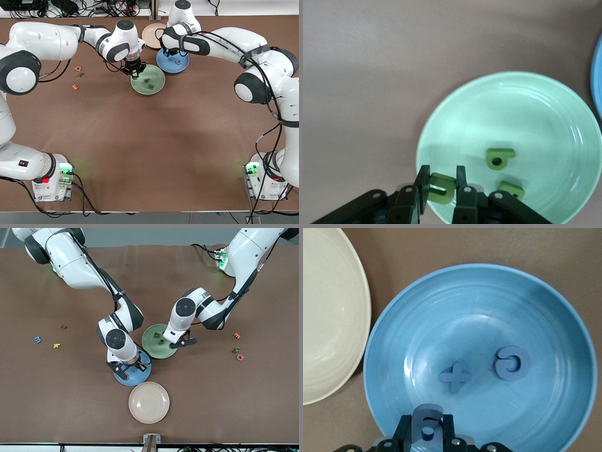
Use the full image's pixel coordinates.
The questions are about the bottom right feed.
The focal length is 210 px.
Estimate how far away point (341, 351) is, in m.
0.216
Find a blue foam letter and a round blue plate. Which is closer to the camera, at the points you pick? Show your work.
Blue foam letter: pixel (428, 420), depth ≈ 13.9 cm
Round blue plate: pixel (547, 328), depth ≈ 18.2 cm
Depths: 13.9 < 18.2
Closer: blue foam letter
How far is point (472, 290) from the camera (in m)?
0.184
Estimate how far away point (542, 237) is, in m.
0.177
